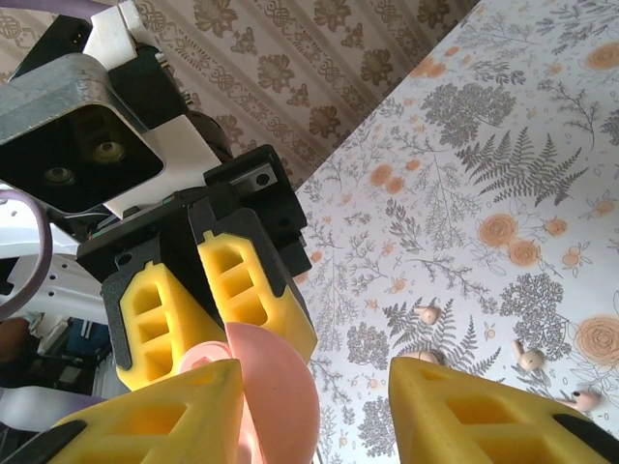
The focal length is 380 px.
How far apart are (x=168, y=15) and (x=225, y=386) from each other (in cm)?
64.8

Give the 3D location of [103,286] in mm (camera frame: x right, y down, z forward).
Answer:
(-80, 21, 144)

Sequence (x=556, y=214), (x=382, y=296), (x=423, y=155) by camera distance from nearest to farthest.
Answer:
(x=556, y=214)
(x=382, y=296)
(x=423, y=155)

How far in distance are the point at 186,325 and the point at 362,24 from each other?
68.0cm

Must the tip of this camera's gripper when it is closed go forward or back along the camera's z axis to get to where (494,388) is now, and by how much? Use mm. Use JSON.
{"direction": "back", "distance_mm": 21}

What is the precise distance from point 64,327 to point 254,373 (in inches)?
55.56

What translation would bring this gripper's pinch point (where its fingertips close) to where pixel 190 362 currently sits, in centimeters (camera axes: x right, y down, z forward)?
(-3.9, 0.5, 2.2)

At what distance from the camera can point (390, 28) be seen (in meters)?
0.685

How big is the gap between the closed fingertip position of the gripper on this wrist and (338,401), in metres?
0.402

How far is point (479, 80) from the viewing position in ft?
1.789

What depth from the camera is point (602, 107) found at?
405mm

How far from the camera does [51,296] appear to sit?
1.338 ft

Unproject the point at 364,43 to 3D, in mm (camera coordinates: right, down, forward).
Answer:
(95, -344, 688)

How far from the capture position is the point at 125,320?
13.5cm

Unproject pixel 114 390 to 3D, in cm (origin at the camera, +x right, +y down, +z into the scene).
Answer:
(-46.0, 36.9, 87.0)

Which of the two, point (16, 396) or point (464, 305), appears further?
point (16, 396)

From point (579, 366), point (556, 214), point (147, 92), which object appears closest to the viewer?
point (147, 92)

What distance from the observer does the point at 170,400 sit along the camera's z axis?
71 millimetres

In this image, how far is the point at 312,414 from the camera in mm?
96

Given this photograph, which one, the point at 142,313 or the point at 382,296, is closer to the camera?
the point at 142,313

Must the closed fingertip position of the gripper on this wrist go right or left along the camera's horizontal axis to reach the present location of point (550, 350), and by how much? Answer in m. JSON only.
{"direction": "right", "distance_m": 0.212}

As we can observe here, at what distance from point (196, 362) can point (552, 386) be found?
1.085 feet

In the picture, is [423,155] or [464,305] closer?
[464,305]

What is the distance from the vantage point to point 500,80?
51.8cm

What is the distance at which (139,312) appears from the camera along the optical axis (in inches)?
5.41

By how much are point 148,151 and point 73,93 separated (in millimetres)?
28
